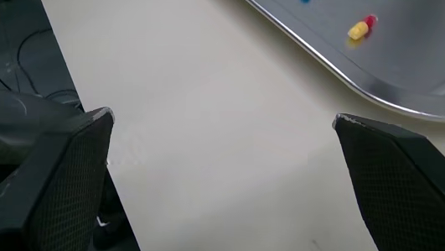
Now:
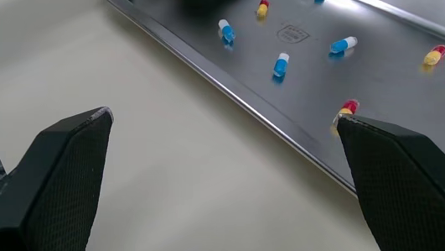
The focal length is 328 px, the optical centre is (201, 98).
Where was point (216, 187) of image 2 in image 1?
[228, 74]
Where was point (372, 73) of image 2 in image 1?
out of view
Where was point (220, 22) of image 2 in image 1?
out of view
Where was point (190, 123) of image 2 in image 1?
[215, 27]
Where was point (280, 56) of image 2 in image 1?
out of view
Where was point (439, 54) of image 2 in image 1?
out of view
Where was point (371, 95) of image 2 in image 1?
[395, 13]
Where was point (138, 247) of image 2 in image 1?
[158, 109]
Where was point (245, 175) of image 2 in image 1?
[256, 67]
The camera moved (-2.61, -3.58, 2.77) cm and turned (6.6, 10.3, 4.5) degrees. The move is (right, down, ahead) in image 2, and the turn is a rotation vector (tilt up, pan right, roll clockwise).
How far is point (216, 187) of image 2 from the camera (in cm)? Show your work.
In image 1: (228, 74)
Lens distortion: small
With the camera's turn undone = (228, 74) rotated by (-6.6, -10.3, -4.5) degrees = (168, 112)
Shift in y = 112 − 187 = -75 px
Pixels from centre = 112 − 98 = 14 px
Depth = (focal length × move down − pixels from centre × move ahead) ÷ shift = (328 × (-3.58) − 14 × 2.77) ÷ (-75) = (-1174.24 − 38.78) ÷ (-75) = -1213.02 ÷ (-75) = 16.2 cm
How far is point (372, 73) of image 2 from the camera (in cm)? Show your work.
In image 1: out of view, so can't triangulate
Estimated depth ≈ 22.1 cm
